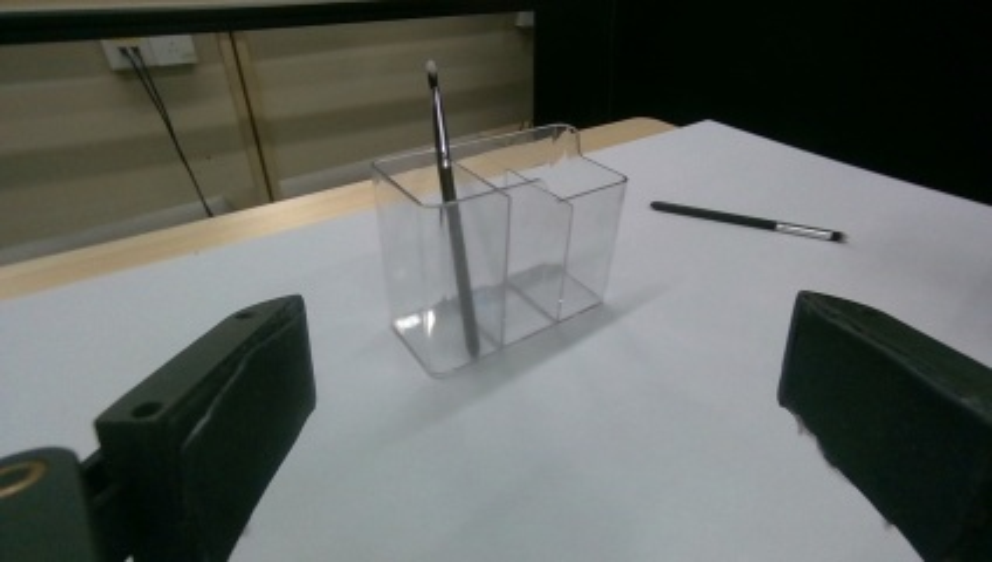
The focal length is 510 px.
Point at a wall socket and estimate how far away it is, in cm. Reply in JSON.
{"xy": [167, 50], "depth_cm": 112.7}
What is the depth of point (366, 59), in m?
1.442
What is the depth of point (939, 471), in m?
0.064
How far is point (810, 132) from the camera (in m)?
1.030
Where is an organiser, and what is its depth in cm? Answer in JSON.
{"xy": [497, 256], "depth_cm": 24.6}
